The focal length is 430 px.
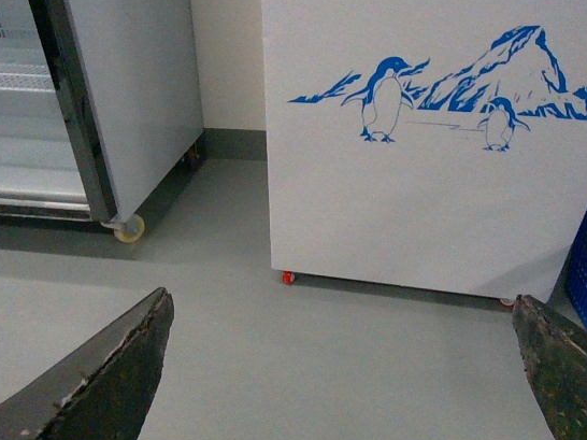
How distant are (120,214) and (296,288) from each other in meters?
0.383

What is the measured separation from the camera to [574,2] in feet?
1.644

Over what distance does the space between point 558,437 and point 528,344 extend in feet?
0.059

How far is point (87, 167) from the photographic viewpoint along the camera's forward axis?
79.5 cm

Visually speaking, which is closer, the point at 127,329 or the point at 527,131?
the point at 127,329

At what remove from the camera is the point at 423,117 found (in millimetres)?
607

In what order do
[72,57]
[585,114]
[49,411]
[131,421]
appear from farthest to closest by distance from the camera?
[72,57] > [585,114] > [131,421] > [49,411]

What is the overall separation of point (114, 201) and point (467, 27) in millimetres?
685

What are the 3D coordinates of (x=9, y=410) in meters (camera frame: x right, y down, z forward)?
(-0.042, 0.028, 0.064)

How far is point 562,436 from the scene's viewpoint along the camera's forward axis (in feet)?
0.268

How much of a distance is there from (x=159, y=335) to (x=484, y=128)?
1.975 feet

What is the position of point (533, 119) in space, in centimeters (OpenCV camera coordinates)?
(32.8, -13.7, 57.3)

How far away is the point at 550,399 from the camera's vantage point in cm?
8.5

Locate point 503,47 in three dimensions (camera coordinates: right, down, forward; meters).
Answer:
(0.270, -0.221, 0.539)

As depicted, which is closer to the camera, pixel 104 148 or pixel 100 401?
pixel 100 401

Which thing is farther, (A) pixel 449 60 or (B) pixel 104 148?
(B) pixel 104 148

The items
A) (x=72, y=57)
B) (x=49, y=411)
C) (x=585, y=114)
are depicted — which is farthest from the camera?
(x=72, y=57)

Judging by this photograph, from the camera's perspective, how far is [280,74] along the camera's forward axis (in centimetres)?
61.6

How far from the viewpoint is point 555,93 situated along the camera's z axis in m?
0.551

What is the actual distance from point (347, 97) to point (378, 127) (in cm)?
6.4

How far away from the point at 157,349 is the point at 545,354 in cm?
8.1

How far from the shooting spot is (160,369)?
96 mm

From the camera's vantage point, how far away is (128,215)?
886 millimetres
